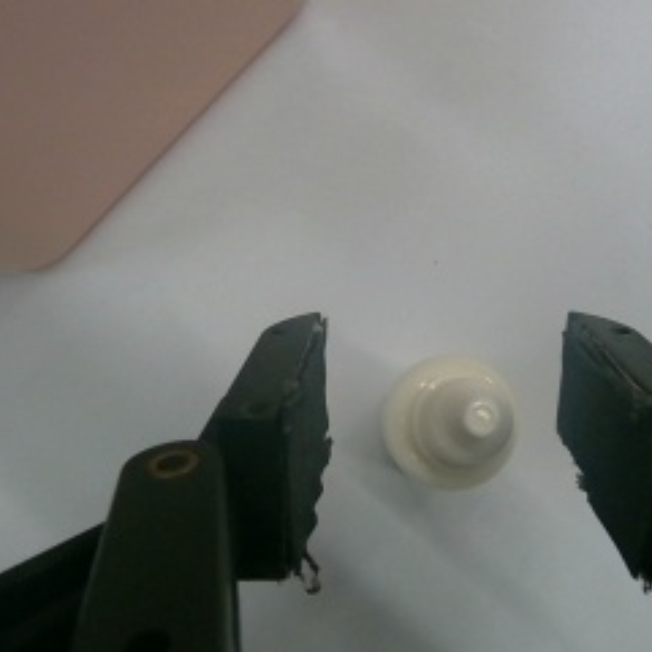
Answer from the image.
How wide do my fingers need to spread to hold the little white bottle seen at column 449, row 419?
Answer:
around 4.1 centimetres
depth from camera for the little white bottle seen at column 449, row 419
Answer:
around 18.1 centimetres
